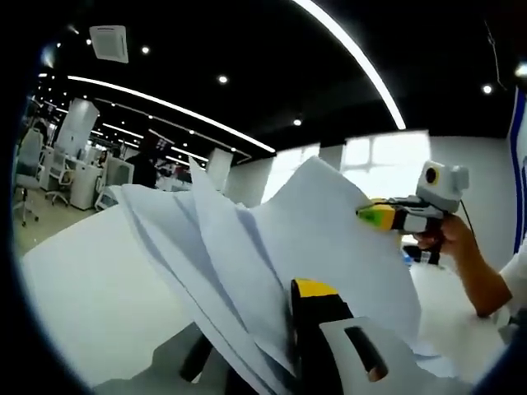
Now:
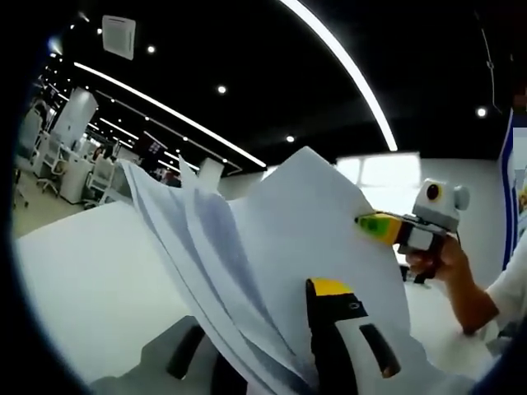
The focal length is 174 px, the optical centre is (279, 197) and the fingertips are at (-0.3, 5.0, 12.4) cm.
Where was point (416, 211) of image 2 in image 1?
[419, 191]
